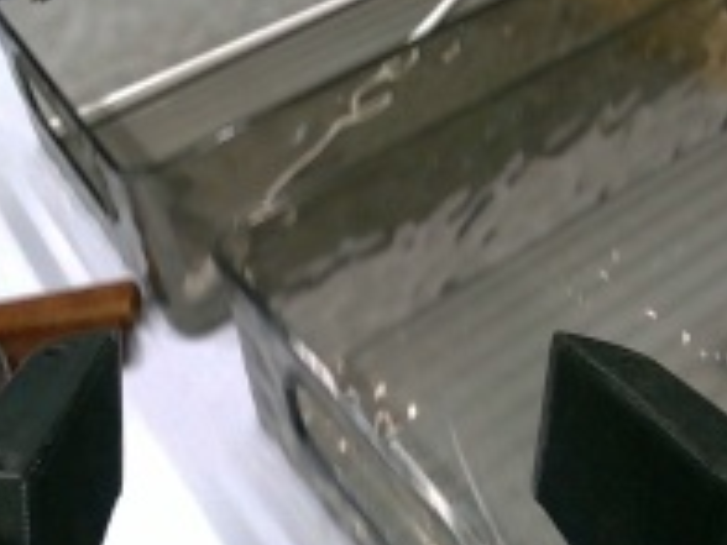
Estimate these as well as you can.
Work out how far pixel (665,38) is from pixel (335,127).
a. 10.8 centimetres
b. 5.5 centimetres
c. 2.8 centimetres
a
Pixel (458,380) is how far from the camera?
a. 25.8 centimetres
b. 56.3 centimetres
a
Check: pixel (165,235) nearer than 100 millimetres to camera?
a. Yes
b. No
b
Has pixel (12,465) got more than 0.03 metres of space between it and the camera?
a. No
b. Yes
b
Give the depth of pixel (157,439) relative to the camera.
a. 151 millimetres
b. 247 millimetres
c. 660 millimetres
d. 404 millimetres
b
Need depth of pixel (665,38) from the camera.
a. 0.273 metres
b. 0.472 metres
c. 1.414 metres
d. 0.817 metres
a
